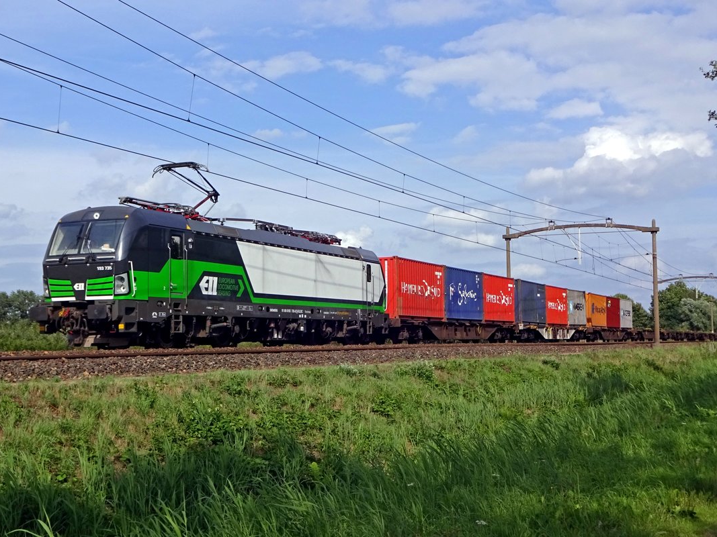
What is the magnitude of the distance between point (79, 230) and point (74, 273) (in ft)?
4.04

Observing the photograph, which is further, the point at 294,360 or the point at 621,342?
the point at 621,342

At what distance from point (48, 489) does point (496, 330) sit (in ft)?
109

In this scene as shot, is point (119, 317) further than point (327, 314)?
No

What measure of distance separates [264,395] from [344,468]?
12.5 feet

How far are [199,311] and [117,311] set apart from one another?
2920 millimetres

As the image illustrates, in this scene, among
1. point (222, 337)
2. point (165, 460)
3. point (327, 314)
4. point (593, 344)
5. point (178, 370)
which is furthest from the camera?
point (593, 344)

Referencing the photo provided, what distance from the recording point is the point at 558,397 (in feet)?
53.6

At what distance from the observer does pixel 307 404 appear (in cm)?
1322

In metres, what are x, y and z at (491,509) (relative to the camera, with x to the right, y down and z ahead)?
(1.18, 2.14, 6.63)

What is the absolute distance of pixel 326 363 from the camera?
60.6 ft

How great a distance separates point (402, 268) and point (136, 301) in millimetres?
14843

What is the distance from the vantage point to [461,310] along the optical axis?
117 ft

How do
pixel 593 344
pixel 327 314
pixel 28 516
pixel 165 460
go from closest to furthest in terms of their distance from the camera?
1. pixel 28 516
2. pixel 165 460
3. pixel 327 314
4. pixel 593 344

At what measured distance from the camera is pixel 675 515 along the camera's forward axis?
6247 mm

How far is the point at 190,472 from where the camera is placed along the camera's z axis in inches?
367

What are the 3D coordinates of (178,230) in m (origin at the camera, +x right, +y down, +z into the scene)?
(-4.88, -1.03, 20.33)

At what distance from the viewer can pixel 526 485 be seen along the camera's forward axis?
24.5ft

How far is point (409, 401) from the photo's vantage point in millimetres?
14988

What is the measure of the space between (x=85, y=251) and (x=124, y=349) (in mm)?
4248

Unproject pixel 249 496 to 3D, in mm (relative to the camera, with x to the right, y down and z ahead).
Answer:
(-1094, 2295, 7538)

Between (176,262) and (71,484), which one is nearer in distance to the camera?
(71,484)

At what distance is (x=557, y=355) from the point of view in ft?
84.0
